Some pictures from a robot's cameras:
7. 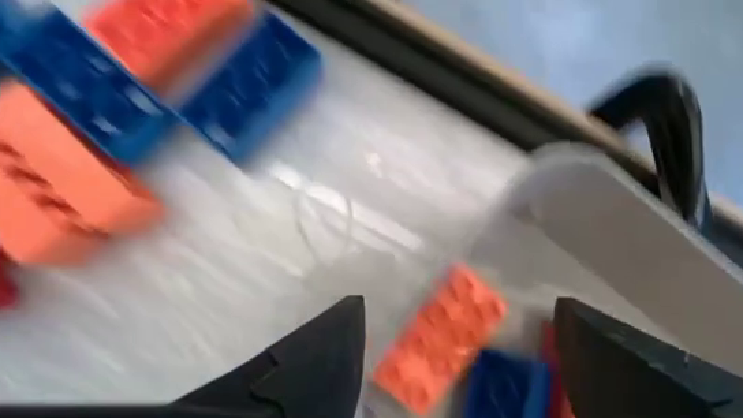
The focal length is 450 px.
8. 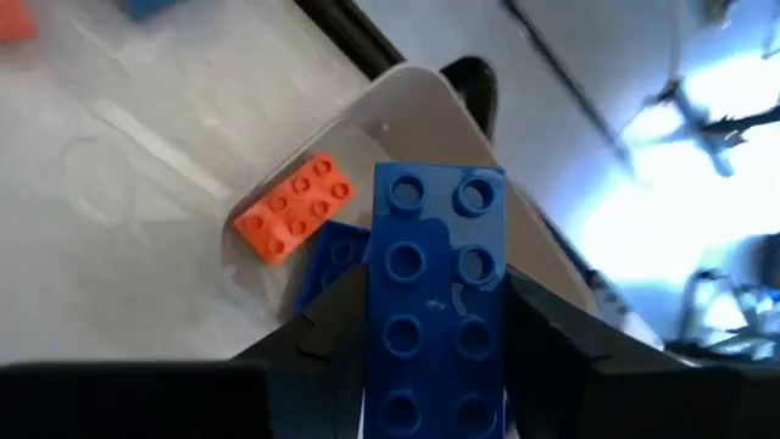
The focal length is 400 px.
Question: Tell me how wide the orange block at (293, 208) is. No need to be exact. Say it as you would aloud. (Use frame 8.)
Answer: Three centimetres

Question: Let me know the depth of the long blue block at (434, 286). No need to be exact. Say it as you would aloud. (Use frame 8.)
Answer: Nine centimetres

